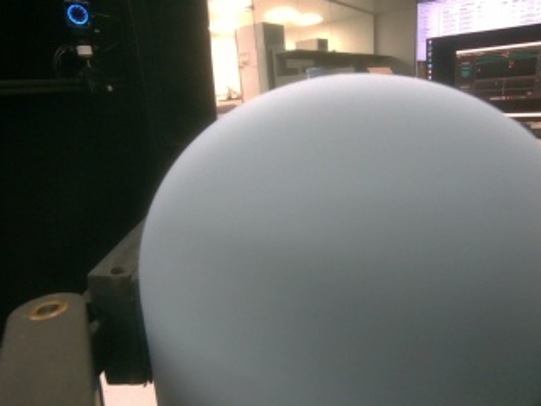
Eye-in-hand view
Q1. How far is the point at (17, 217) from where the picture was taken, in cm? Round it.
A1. 107 cm.

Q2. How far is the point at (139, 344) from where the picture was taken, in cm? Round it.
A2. 8 cm.

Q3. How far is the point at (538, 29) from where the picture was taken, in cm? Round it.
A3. 131 cm.

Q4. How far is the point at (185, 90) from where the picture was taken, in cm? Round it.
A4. 134 cm.

